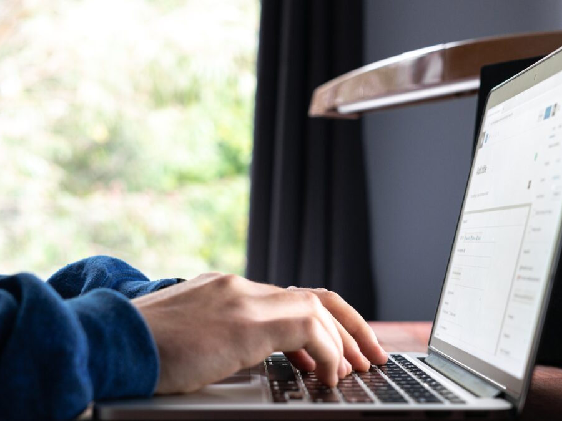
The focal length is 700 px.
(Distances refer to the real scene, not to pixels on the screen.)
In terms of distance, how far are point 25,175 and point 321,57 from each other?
88.0 inches

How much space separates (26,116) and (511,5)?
281cm

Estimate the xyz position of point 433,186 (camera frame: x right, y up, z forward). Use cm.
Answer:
(43, 7, 196)

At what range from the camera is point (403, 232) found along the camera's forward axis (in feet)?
6.86

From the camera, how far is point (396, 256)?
6.91 feet

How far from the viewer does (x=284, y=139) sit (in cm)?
217

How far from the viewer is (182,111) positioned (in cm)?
406

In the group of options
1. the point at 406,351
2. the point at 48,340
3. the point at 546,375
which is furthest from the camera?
the point at 406,351

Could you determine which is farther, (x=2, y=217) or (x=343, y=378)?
(x=2, y=217)

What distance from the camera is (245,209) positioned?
412 centimetres

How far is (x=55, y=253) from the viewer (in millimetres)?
3894

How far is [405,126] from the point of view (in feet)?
6.77

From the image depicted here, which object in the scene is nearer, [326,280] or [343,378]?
[343,378]

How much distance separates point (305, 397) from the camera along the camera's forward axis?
471 millimetres

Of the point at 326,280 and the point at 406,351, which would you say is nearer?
the point at 406,351

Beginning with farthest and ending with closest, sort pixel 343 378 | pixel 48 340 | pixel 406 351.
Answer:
pixel 406 351
pixel 343 378
pixel 48 340

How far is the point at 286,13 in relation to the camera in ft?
7.28

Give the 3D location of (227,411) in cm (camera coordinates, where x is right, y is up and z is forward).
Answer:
(-3, -12, 43)

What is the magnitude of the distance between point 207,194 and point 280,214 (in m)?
2.02

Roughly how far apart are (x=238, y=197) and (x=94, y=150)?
869 mm

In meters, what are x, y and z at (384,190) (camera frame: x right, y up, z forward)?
(0.32, 0.06, 2.16)

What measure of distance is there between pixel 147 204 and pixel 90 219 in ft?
1.07

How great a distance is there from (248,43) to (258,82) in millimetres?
1776
